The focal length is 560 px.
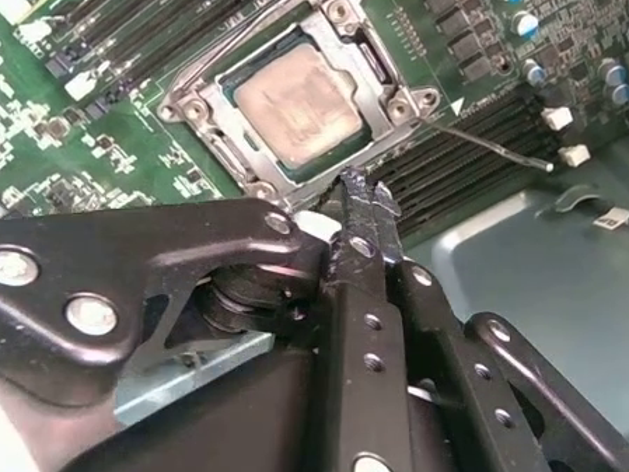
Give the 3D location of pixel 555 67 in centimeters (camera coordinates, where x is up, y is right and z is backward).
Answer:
(6.9, 9.8, -22.5)

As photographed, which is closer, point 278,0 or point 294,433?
point 294,433

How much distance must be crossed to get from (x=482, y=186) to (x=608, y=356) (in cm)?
10.0

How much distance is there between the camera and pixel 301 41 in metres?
0.214

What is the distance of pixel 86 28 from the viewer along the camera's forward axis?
210mm

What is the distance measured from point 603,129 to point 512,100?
4.5 centimetres

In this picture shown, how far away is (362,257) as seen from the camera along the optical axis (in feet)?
0.394

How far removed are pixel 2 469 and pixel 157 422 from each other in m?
0.019

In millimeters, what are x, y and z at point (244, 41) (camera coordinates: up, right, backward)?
(76, -27, -218)

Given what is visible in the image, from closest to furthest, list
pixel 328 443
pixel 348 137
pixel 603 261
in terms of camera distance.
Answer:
pixel 328 443 → pixel 603 261 → pixel 348 137

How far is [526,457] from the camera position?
76 mm

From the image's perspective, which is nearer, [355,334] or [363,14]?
[355,334]

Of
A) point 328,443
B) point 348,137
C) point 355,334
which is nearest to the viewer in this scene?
point 328,443

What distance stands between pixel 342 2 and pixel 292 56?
27 mm

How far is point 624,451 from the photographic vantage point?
0.094 metres

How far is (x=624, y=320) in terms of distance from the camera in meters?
0.186

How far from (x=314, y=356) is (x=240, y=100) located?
6.22 inches

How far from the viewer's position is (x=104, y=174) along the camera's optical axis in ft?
0.821

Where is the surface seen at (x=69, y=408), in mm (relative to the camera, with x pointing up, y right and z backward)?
(-21, -30, -68)

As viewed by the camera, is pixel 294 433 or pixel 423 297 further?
pixel 423 297

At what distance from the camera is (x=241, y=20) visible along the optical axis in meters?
0.213

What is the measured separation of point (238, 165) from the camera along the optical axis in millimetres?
242
